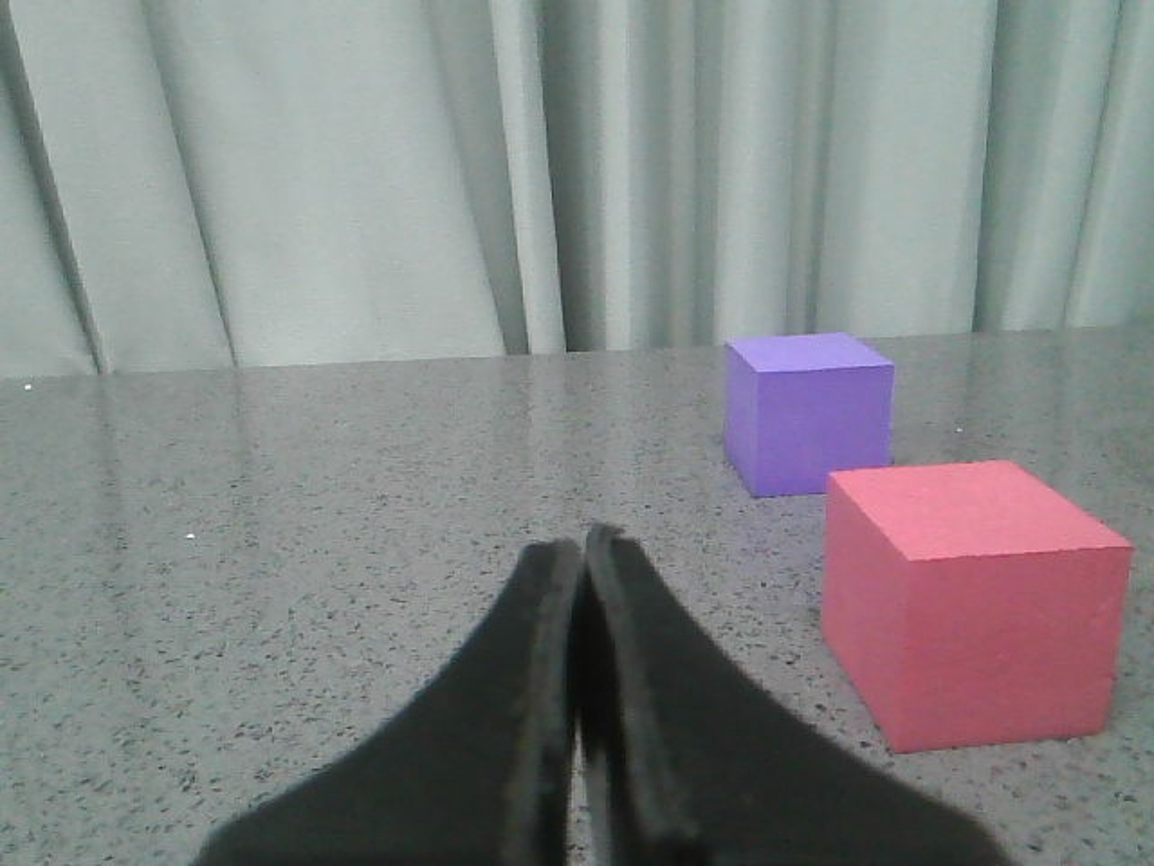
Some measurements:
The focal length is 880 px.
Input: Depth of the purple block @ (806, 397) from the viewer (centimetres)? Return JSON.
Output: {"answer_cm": 38.8}
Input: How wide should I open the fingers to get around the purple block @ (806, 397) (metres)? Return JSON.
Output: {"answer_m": 0.076}
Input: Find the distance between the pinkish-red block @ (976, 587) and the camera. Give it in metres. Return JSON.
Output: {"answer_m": 0.229}
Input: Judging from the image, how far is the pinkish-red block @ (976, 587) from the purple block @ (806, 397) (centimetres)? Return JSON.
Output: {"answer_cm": 16.7}
